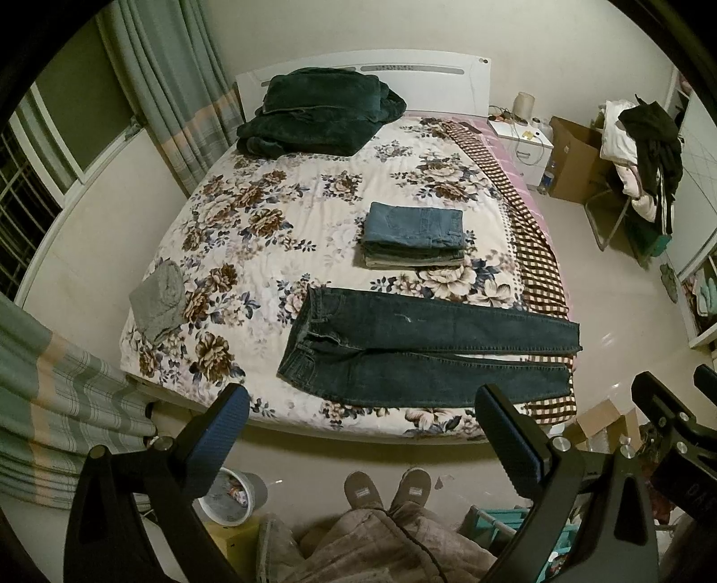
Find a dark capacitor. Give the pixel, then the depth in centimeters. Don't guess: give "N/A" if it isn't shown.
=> N/A
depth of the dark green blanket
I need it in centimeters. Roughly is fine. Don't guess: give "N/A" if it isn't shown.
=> approx. 116 cm
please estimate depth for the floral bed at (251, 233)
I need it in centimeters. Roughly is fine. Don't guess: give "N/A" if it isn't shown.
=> approx. 99 cm
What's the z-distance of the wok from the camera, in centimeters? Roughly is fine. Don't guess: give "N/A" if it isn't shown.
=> N/A
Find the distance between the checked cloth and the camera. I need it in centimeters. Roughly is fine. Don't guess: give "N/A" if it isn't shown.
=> approx. 82 cm
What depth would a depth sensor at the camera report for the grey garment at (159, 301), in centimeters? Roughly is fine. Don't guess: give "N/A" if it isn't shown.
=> approx. 83 cm
